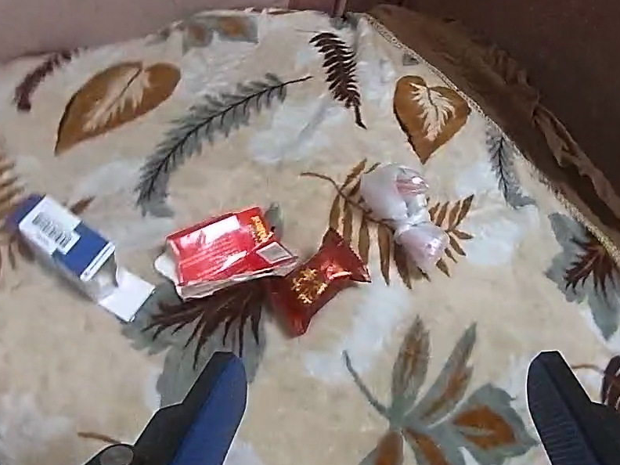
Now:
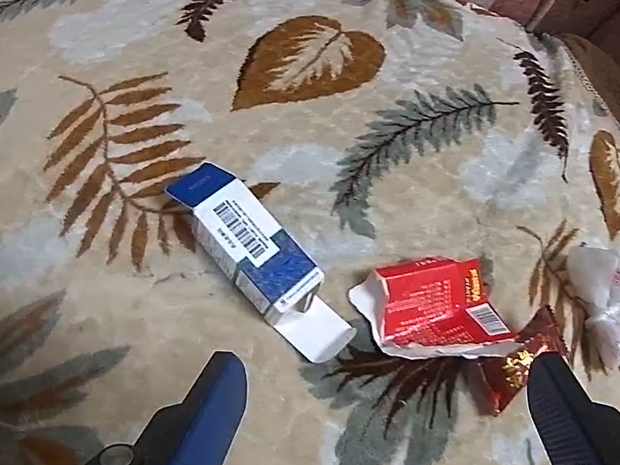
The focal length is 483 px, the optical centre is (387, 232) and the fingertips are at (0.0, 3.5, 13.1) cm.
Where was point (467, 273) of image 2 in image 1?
[249, 220]
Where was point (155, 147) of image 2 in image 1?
[1, 197]
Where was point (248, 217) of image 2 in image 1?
[56, 220]
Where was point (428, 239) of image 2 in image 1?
[221, 206]
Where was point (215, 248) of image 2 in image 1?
[41, 252]
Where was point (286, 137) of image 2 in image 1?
[98, 162]
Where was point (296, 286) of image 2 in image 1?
[95, 260]
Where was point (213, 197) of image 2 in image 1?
[30, 213]
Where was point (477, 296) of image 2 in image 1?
[265, 238]
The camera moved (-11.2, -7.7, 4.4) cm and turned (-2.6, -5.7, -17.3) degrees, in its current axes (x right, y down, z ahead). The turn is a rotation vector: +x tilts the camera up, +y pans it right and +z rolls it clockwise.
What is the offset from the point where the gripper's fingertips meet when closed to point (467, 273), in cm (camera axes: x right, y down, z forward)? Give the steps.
Match in image 1: (249, 220)
Lens distortion: small
Corrected for the turn = (249, 220) rotated by (2.6, 5.7, 17.3) degrees = (311, 166)
Disparity in x = 311 - 467 = -156 px
Pixels from centre = 311 - 387 = -76 px
Depth = (focal length × move right - pixels from centre × move ahead) / disparity = (483 × (-11.2) - (-76) × 4.4) / (-156) = (-5409.6 - (-334.4)) / (-156) = -5075.2 / (-156) = 32.5 cm
Right of the camera = (x - centre x) × depth / focal length = (467 - 387) × 32.5 / 483 = 5.4 cm
Down from the camera = (y - centre y) × depth / focal length = (273 - 232) × 32.5 / 483 = 2.8 cm
Offset = (right, down, depth) - fingertips = (5.4, 2.8, 32.5) - (0.0, 3.5, 13.1) = (5.4, -0.7, 19.4) cm
Between the fingers? no
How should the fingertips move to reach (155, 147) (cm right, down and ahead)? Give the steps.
Match in image 1: (1, 197)
Lens distortion: too large to triangulate
Estimated depth ≈ 29.1 cm
Right of the camera ≈ -15.5 cm
Down from the camera ≈ -5.6 cm
Offset = (right, down, depth) - fingertips = (-15.5, -5.6, 29.1) - (0.0, 3.5, 13.1) = (-15.5, -9.1, 16.0) cm
Between the fingers? no
